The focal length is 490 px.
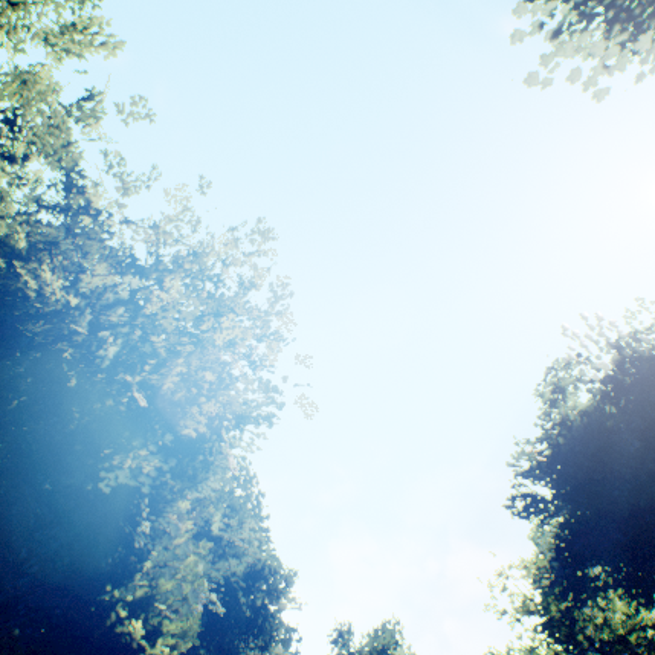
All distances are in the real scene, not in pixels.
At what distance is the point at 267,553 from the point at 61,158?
27092 mm

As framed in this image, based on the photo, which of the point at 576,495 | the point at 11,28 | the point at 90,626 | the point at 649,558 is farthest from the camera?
the point at 576,495

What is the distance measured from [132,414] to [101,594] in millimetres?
5602

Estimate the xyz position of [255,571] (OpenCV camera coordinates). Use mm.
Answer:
(-4436, 14833, 28636)

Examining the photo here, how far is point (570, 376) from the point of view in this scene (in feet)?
111

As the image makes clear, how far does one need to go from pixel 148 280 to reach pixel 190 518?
948 cm

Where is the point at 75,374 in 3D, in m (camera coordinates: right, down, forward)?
(-5.73, 1.10, 10.70)

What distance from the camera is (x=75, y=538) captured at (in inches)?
587

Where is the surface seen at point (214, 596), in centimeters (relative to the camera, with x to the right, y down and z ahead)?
(-537, 1265, 2207)

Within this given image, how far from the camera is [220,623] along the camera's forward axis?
2672cm

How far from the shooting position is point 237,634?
27.7 m

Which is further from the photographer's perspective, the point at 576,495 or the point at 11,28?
the point at 576,495

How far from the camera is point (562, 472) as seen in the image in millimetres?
28651

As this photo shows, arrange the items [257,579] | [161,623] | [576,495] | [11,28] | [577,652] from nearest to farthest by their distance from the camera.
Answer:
[11,28] → [161,623] → [576,495] → [257,579] → [577,652]

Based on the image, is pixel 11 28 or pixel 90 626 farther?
pixel 90 626

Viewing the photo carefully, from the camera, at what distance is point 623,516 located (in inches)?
921

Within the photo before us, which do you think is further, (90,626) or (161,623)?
(161,623)

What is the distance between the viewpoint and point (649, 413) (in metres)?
28.2

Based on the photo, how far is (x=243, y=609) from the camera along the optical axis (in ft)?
87.1

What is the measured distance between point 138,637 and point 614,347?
28.4 meters

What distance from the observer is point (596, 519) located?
27.5 m

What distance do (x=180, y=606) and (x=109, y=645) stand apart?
2963 millimetres

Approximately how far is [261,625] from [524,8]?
31863mm
